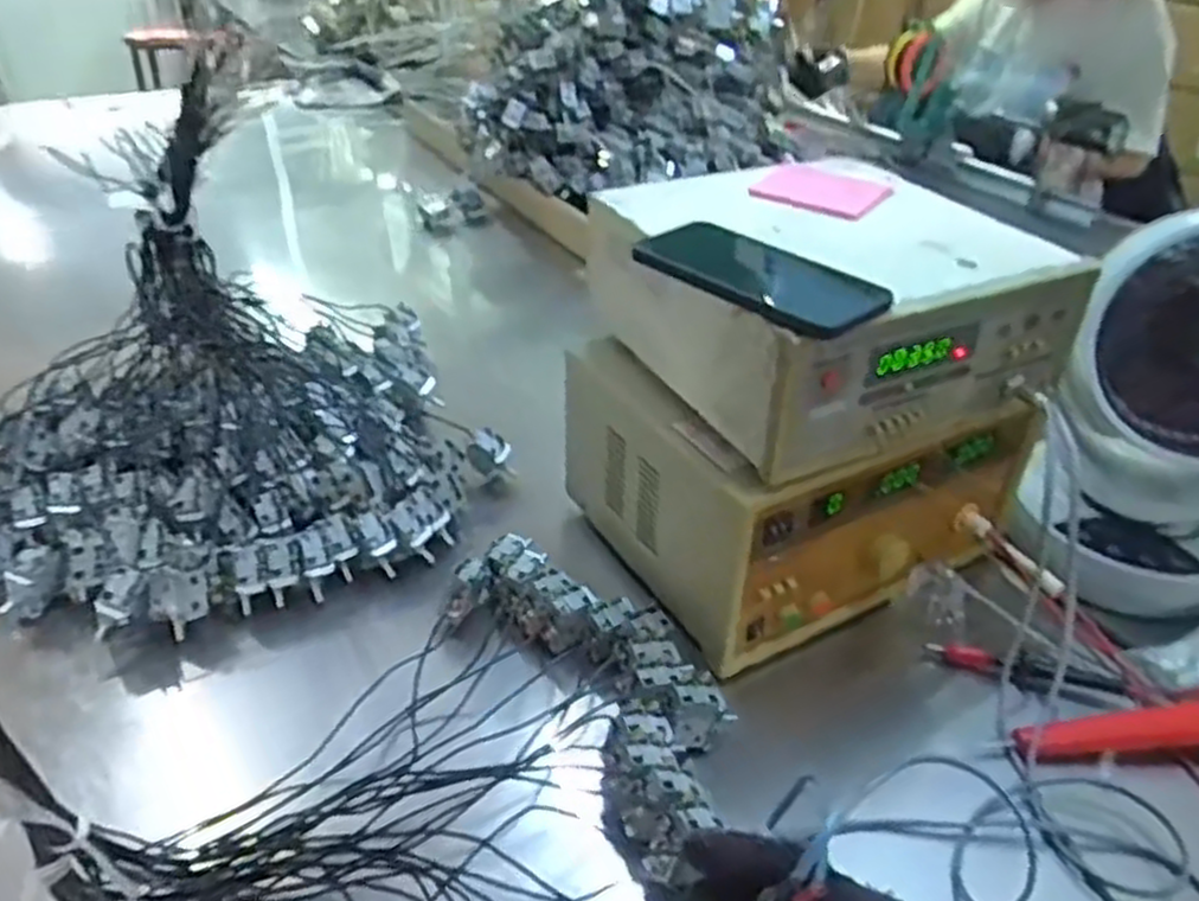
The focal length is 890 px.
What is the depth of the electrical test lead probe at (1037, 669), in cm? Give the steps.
Edges: (933, 644), (1121, 695)
Actual size ≈ 15.2 cm
Size in the image = √((1121 - 933)² + (695 - 644)²) = 195 px
Distance = focal length × actual size / size in the image = 890 × 15.2 / 195 = 69.4 cm
